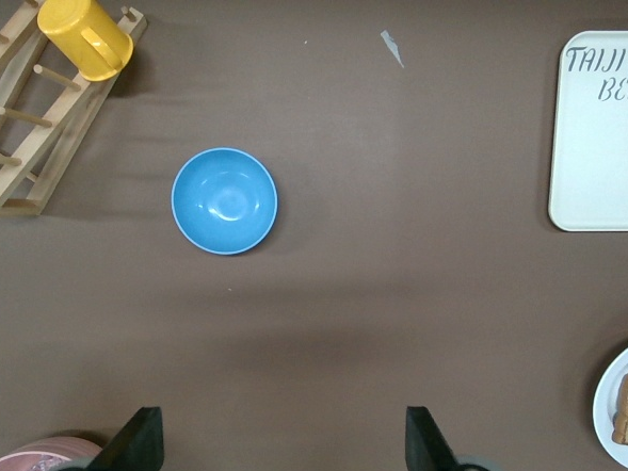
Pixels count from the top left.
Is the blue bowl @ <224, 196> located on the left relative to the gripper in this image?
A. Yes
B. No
A. Yes
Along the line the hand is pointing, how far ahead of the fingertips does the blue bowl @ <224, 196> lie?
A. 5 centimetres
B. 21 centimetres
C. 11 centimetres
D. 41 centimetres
D. 41 centimetres
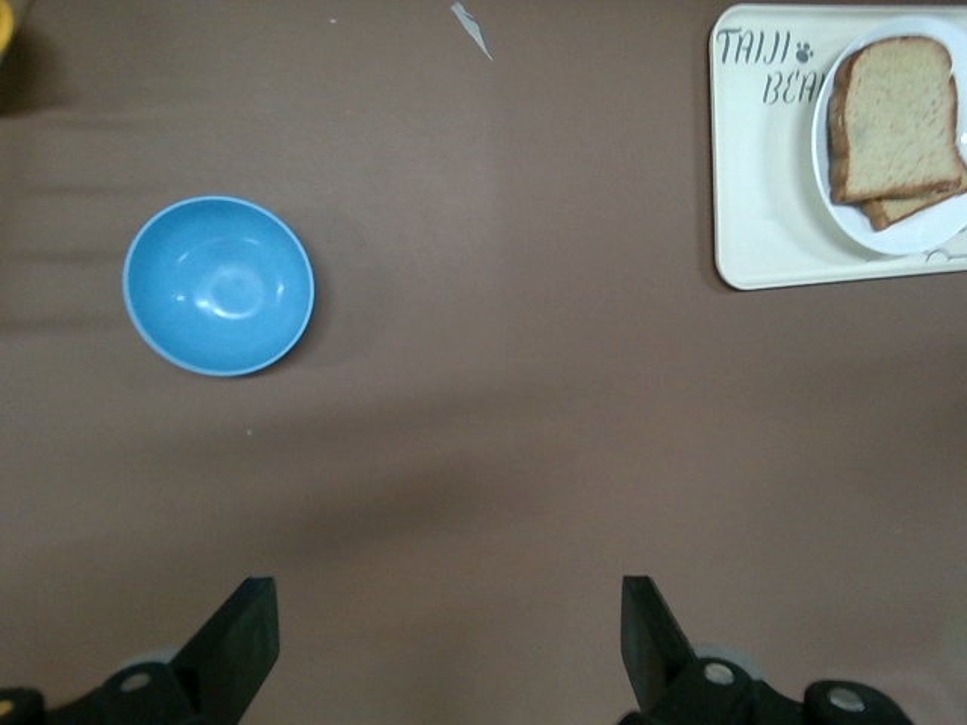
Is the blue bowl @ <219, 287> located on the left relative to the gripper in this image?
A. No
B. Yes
B. Yes
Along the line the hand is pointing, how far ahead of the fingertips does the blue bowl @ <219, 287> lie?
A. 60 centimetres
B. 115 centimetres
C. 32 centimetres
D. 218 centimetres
C. 32 centimetres
